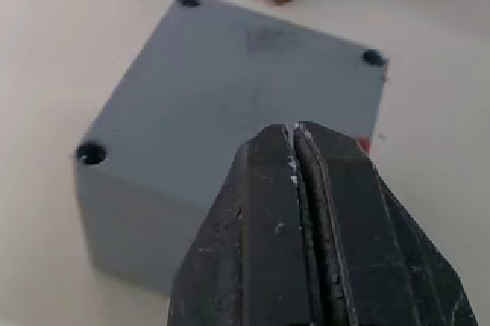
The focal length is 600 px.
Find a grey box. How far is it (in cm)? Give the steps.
Position in the image: (222, 73)
Edge pixels: (130, 280), (300, 28)
Apparent size = sqrt((300 - 130)^2 + (280 - 28)^2) = 304 px
Actual size ≈ 9.7 cm
Depth = focal length * actual size / apparent size = 600 * 9.7 / 304 = 19.1 cm
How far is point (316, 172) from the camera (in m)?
0.076
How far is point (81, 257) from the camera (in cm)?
19.2
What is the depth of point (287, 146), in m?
0.082
